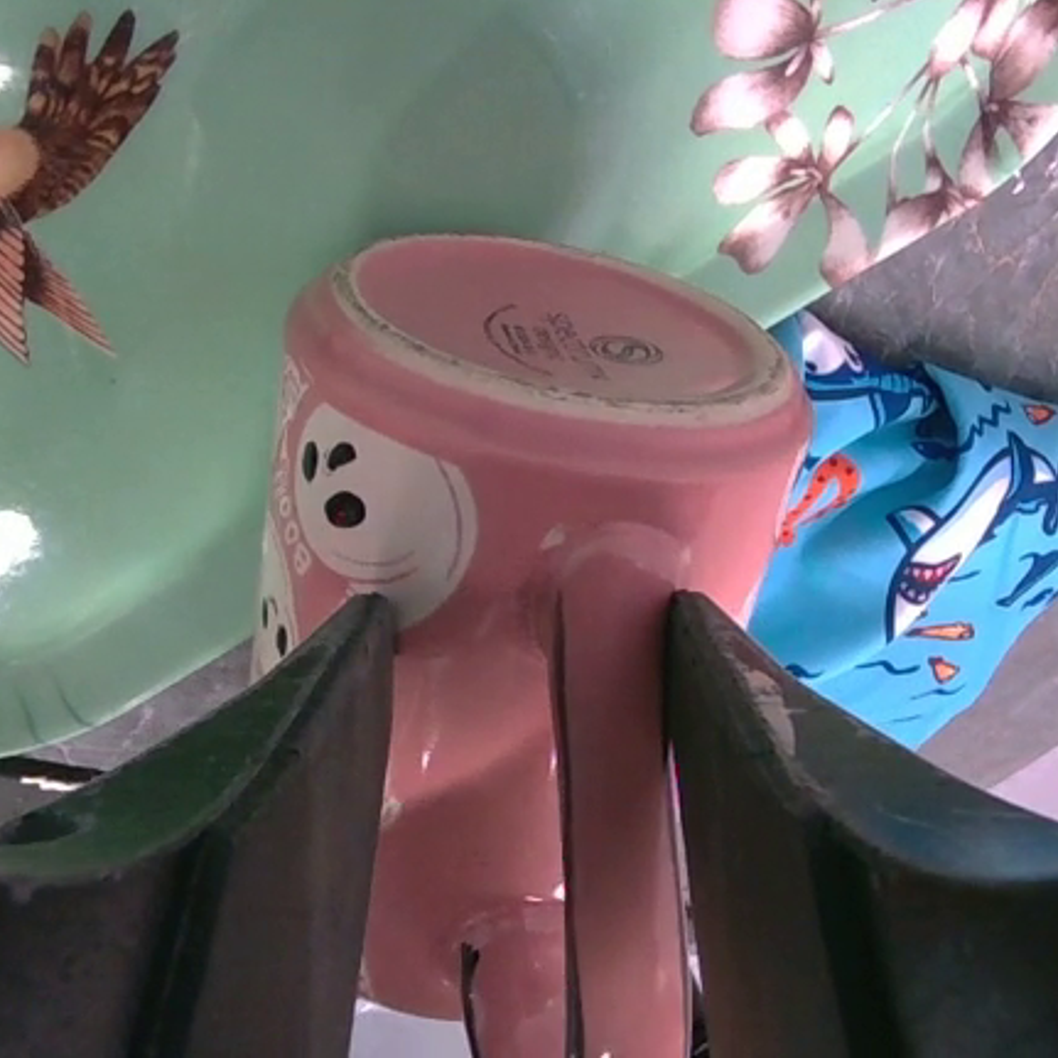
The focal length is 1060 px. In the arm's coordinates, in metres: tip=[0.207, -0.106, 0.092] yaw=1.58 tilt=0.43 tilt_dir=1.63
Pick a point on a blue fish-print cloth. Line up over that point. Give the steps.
Blue fish-print cloth: at (968, 482)
Going straight down, the gripper lands at: (525, 604)
Error right in the image ≈ 0.149 m
Error up in the image ≈ -0.093 m (measured in the arm's xy plane; from this camera angle, the point appears above the landing spot)
Image right, in the arm's axes = (cos(yaw), sin(yaw)) = (cos(1.58), sin(1.58)) = (-0.009, 1.000)
Image up, in the arm's axes = (-sin(yaw), cos(yaw)) = (-1.000, -0.009)
Move = error right · image right + error up · image up = 0.149 · (-0.009, 1.000) + (-0.093) · (-1.000, -0.009) = (0.092, 0.150) m
New position = tip + move = (0.207, -0.106) + (0.092, 0.150) = (0.299, 0.044) m
Distance to move = √(0.092² + 0.150²) = 0.176 m
Lined up before the move (within 0.02 m)? 0.176 ≥ 0.02, so no
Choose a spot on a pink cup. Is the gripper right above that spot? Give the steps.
Pink cup: at (548, 418)
Going straight down, the gripper lands at: (525, 604)
Error right in the image ≈ 0.007 m
Error up in the image ≈ 0.025 m
Image right, in the arm's axes = (cos(yaw), sin(yaw)) = (cos(1.58), sin(1.58)) = (-0.009, 1.000)
Image up, in the arm's axes = (-sin(yaw), cos(yaw)) = (-1.000, -0.009)
Move = error right · image right + error up · image up = 0.007 · (-0.009, 1.000) + 0.025 · (-1.000, -0.009) = (-0.025, 0.007) m
New position = tip + move = (0.207, -0.106) + (-0.025, 0.007) = (0.182, -0.099) m
Distance to move = √((-0.025)² + 0.007²) = 0.026 m
Lined up (within 0.02 m)? 0.026 ≥ 0.02, so no
